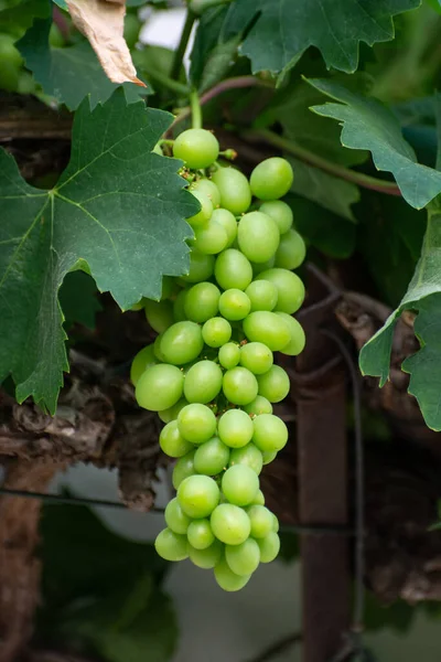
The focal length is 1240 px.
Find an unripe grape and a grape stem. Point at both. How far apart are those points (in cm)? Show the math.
Unripe grape: at (258, 236), depth ≈ 52.0 cm
Grape stem: at (323, 162), depth ≈ 63.2 cm
Offset in the image plane ≈ 5.9 cm
Depth offset = 63.2 - 52.0 = 11.2 cm
Straight-line distance = √(offset in the image plane² + depth offset²) = √(5.9² + 11.2²) = 12.7 cm
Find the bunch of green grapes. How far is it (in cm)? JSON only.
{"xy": [224, 361], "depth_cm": 50.1}
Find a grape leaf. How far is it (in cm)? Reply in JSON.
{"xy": [68, 70], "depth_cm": 59.4}
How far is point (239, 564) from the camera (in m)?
0.47
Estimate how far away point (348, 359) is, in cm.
67.9
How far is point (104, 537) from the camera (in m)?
0.87
